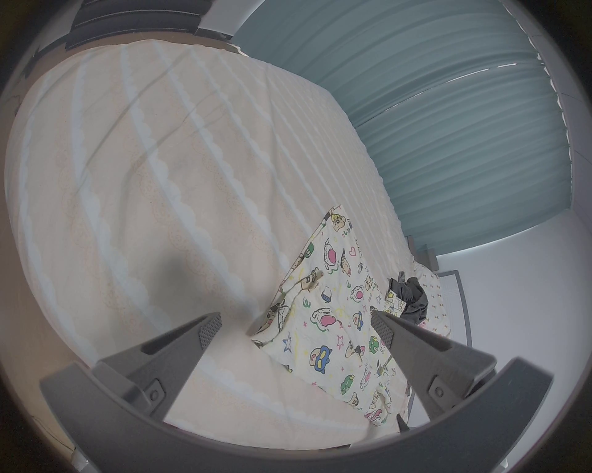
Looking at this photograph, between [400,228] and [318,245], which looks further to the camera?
[400,228]

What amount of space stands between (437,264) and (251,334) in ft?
6.889

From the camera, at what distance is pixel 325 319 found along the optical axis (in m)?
0.229

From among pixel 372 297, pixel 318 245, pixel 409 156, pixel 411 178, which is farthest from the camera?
pixel 411 178

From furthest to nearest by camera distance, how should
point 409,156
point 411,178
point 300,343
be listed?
point 411,178
point 409,156
point 300,343

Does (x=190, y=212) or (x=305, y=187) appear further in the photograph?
(x=305, y=187)

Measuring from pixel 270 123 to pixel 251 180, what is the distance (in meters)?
0.164

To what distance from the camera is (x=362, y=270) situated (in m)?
0.387

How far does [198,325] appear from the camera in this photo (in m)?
0.066

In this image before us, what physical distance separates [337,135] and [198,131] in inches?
23.45

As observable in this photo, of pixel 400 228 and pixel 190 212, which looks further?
pixel 400 228

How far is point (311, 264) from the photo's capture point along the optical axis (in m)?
0.250

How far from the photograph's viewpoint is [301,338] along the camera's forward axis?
0.182 meters

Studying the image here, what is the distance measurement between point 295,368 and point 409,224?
5.981 feet

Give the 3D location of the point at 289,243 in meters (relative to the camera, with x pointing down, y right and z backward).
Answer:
(0.011, -0.007, -0.235)

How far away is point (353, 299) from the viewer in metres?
0.330

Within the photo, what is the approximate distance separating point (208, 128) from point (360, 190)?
0.553 meters

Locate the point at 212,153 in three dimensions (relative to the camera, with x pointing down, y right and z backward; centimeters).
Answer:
(-10.6, -10.5, -17.6)

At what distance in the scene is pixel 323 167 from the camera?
1.298ft

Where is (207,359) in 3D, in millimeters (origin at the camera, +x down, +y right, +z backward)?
(115, -81, -114)

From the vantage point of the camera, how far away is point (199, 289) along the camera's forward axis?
5.15 inches

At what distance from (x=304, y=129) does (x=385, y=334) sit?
469mm

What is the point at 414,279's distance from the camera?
2.275 feet
